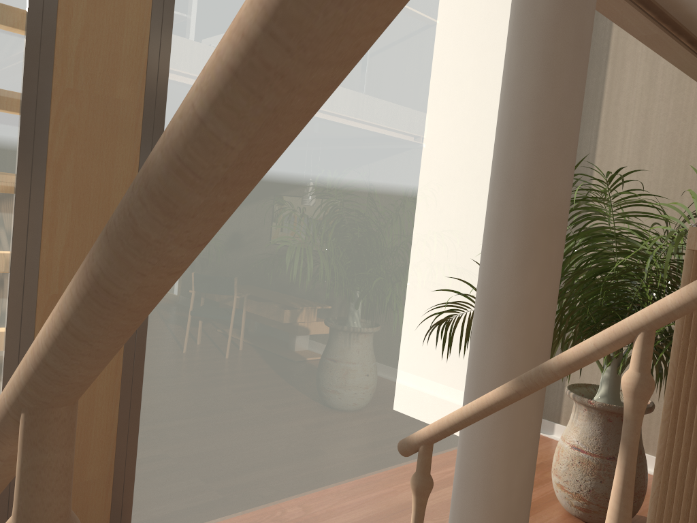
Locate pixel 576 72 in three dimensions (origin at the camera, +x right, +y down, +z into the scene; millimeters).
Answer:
(539, -447, 1429)

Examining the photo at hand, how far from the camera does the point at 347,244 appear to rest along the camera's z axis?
135 inches

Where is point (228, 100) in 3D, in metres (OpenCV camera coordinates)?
(-0.04, -0.05, 0.20)

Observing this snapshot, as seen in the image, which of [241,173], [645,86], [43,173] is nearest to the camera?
[241,173]

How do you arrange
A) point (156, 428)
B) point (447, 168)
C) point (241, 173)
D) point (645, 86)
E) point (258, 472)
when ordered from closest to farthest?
point (241, 173) < point (156, 428) < point (258, 472) < point (447, 168) < point (645, 86)

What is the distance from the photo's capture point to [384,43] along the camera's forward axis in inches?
136

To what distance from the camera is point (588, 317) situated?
3438 mm

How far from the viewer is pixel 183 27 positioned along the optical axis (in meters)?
2.62

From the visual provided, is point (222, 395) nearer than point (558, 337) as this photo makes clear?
Yes

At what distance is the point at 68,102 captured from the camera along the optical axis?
232cm

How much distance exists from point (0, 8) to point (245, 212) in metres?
1.27

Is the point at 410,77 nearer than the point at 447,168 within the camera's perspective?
Yes

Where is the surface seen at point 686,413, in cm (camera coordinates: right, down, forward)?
(73, 33, 130)

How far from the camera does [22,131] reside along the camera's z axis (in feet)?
7.30

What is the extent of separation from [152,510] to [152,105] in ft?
6.01

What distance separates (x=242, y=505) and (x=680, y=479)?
2.39m

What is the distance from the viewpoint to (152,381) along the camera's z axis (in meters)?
2.72

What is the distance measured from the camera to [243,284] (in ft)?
9.80

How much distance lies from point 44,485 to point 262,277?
2.72m

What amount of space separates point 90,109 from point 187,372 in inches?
48.7

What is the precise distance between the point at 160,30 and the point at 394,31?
147cm

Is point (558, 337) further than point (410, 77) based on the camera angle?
No

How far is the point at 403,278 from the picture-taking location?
3.80 meters
